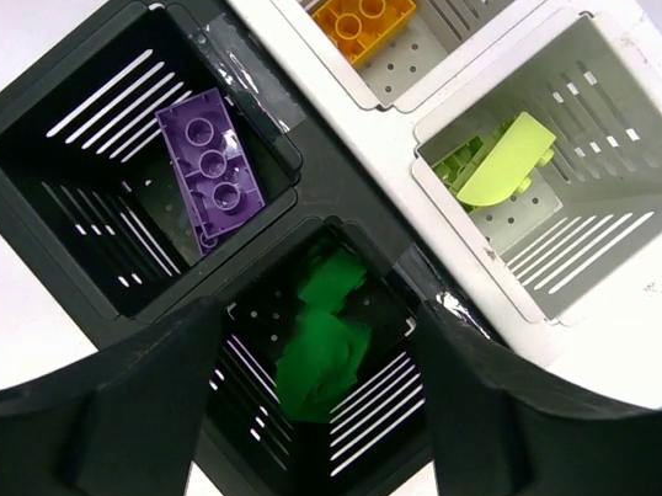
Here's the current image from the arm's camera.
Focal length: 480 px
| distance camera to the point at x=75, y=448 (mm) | 69 |
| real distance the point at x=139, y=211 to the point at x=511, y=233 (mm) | 201 |
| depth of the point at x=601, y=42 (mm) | 160 |
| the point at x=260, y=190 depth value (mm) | 224 |
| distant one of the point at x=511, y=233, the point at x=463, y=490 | point at x=511, y=233 |
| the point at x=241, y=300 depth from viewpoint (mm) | 262 |
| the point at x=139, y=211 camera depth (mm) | 254 |
